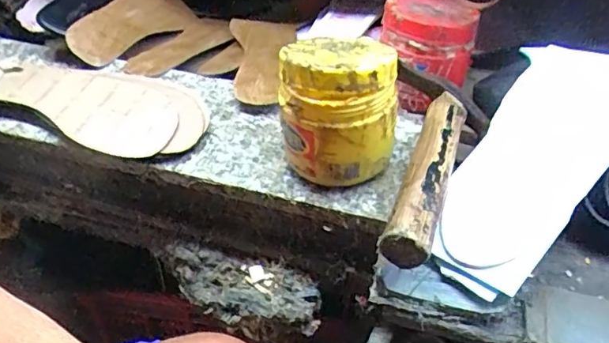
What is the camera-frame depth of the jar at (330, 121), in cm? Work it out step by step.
Edges: (338, 38), (338, 187)
Physical size parallel to the image plane ≈ 12.5 cm
Size in pixels = 187 - 38 = 149 px
Focal length ≈ 540 px
Distance = focal length * physical size / size in pixels = 540 * 12.5 / 149 = 45.3 cm
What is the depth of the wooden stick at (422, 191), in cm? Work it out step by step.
Edges: (458, 101), (396, 265)
Physical size parallel to the image plane ≈ 14.5 cm
Size in pixels = sqrt((458 - 396)^2 + (265 - 101)^2) = 175 px
Distance = focal length * physical size / size in pixels = 540 * 14.5 / 175 = 44.7 cm
